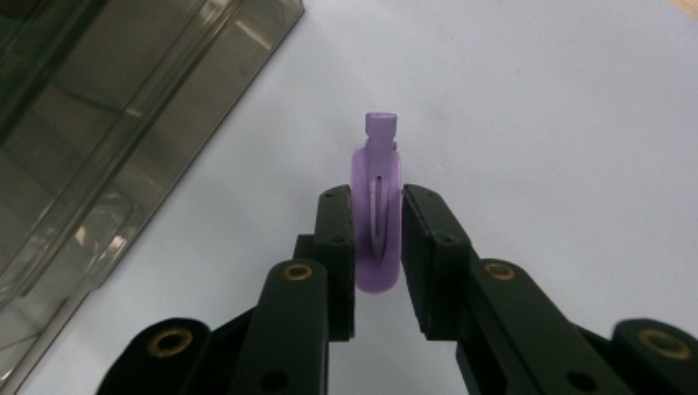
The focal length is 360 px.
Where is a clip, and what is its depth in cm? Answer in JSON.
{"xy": [376, 198], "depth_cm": 9.8}
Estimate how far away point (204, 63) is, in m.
0.112
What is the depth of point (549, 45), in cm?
12.8
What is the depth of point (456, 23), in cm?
13.1
